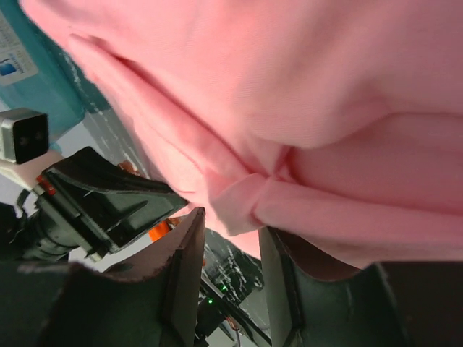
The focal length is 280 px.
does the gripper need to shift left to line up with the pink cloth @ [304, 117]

no

